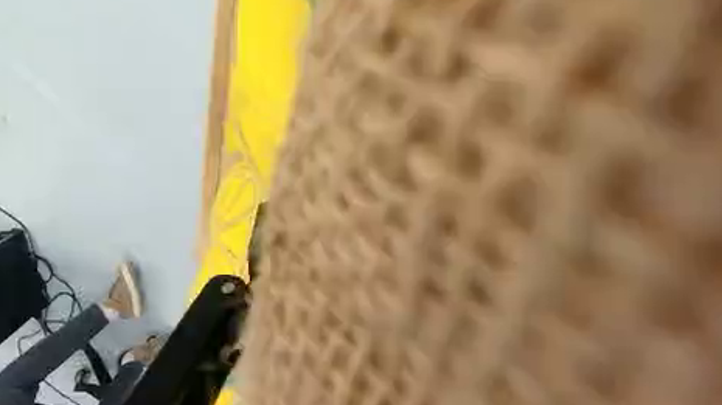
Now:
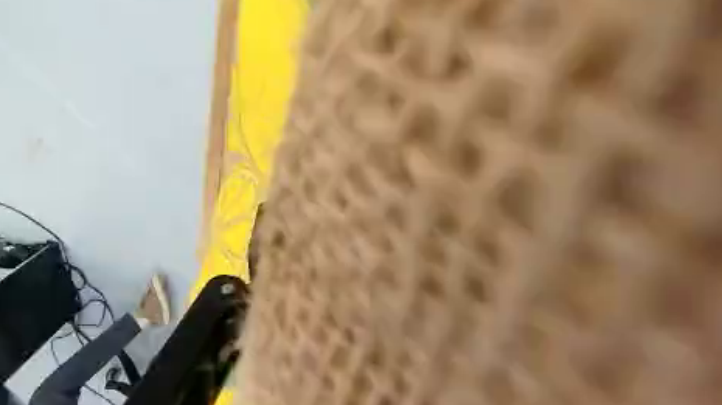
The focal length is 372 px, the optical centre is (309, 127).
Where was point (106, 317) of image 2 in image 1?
[75, 311]
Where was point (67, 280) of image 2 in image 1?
[33, 271]
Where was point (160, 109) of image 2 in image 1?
[129, 80]
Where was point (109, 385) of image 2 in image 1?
[79, 387]
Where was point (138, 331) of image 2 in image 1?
[106, 323]
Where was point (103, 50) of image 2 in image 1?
[69, 17]
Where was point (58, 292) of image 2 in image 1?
[23, 285]
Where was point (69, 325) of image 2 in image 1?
[35, 321]
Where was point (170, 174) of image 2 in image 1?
[140, 151]
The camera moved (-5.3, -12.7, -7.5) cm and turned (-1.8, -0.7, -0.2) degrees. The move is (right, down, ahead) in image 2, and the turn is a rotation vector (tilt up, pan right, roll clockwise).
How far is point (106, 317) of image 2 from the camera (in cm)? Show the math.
Match in image 1: (75, 311)
Lens distortion: small
Without the rotation = (75, 311) rotated by (1.8, 0.7, 0.2) degrees = (84, 295)
Disparity in x = 84 - 106 = -22 px
Pixels from centre = 84 - 309 = -225 px
Depth = (focal length · move right - pixels from centre · move ahead) / disparity = (372 · (-5.3) - (-225) · (-7.5)) / (-22) = (-1971.6 - 1687.5) / (-22) = -3659.1 / (-22) = 166.3 cm
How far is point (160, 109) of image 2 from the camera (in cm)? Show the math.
Match in image 1: (129, 80)
Lens distortion: small
Without the rotation = (129, 80) rotated by (1.8, 0.7, 0.2) degrees = (134, 68)
Disparity in y = 68 - 109 = -41 px
Pixels from centre = 68 - 127 = -59 px
Depth = (focal length · move down - pixels from centre · move ahead) / disparity = (372 · (-12.7) - (-59) · (-7.5)) / (-41) = (-4724.4 - 442.5) / (-41) = -5166.9 / (-41) = 126.0 cm
